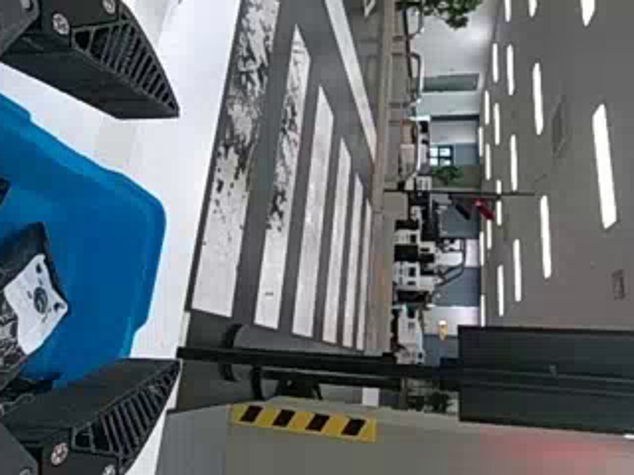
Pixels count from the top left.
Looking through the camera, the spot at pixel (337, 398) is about 488.0 cm away.
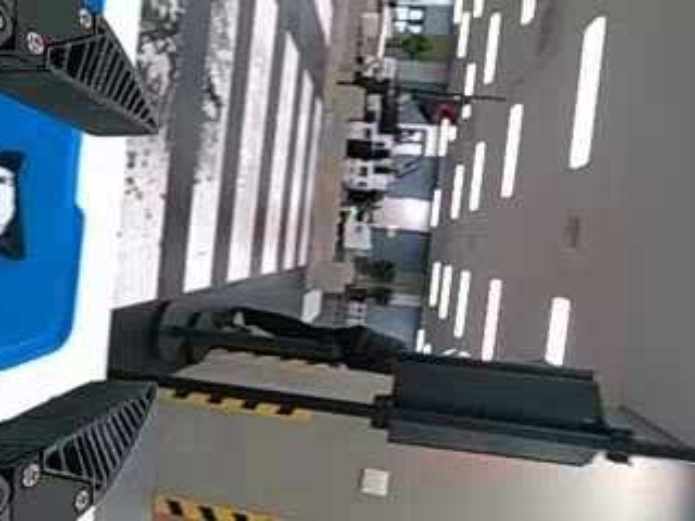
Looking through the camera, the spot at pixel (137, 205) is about 199.8 cm away.
